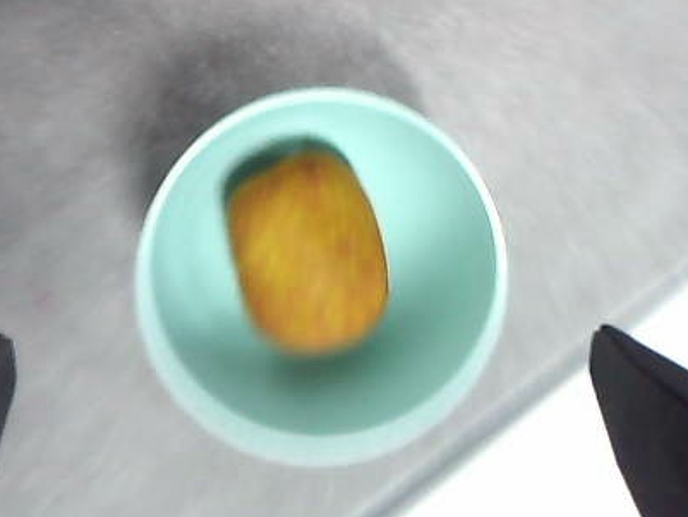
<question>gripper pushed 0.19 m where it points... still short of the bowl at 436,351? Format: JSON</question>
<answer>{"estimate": false}</answer>
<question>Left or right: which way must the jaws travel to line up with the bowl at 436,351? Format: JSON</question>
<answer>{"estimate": "right"}</answer>
